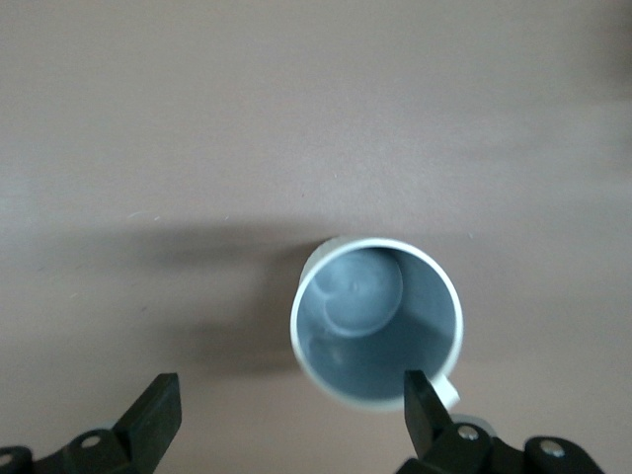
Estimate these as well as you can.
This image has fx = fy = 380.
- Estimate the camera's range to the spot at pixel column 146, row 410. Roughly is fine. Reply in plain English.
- Looking through the camera, the spot at pixel column 146, row 410 is about 5 in away.
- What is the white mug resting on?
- A plain, light greyish-beige surface.
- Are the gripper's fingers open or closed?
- Open.
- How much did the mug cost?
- Can't tell from the photo.
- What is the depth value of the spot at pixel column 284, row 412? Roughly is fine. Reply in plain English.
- In this image, the depth of the spot at pixel column 284, row 412 is roughly 11 in.
